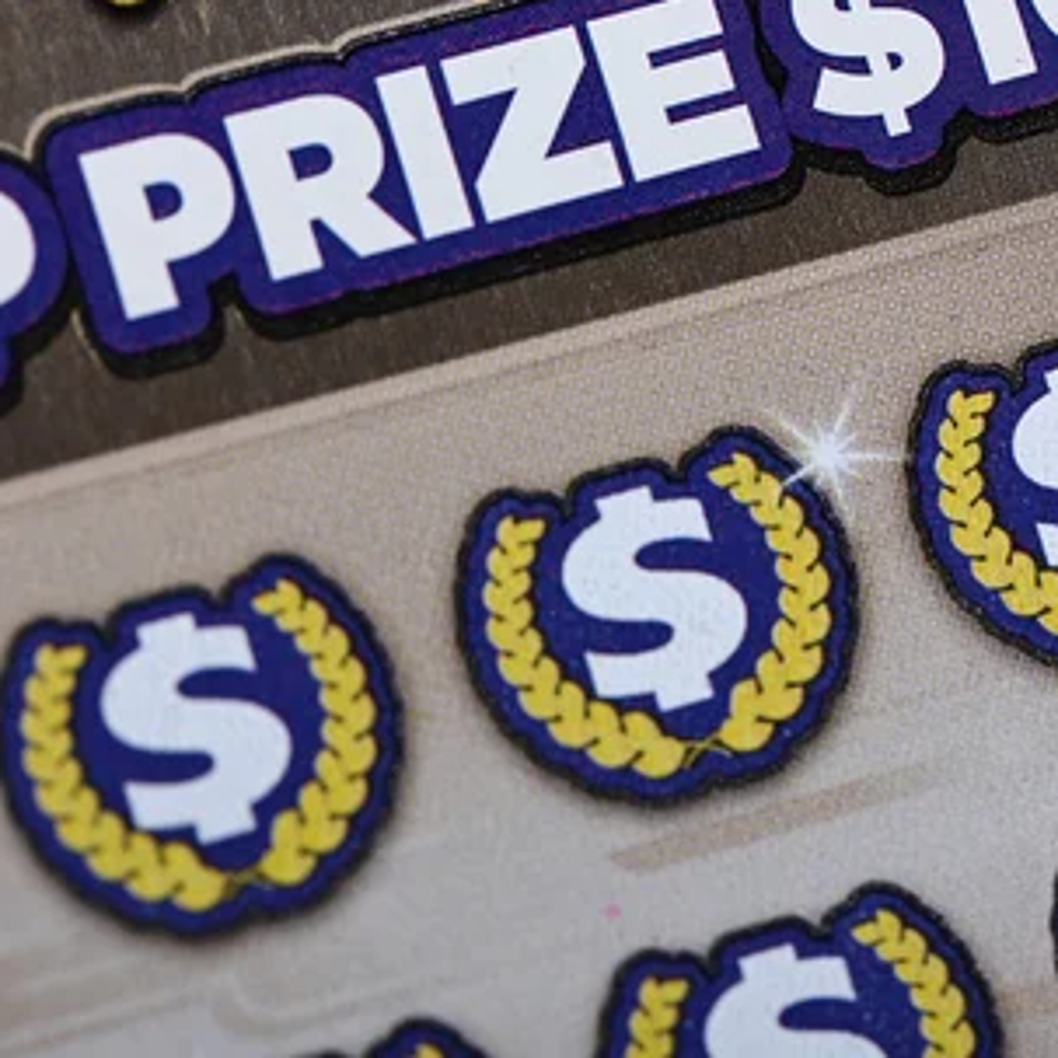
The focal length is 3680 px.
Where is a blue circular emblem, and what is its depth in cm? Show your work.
Pixel: (661, 619)
Edges: (469, 661), (853, 577)
Size in pixels = sqrt((853 - 469)^2 + (661 - 577)^2) = 393 px
True size: about 1.6 cm
Depth = focal length * true size / size in pixels = 3680 * 1.6 / 393 = 15.0 cm
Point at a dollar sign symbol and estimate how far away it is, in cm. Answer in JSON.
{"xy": [193, 731], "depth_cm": 14.3}
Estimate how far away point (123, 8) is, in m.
0.148
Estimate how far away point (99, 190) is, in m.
0.147
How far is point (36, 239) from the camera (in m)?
0.146
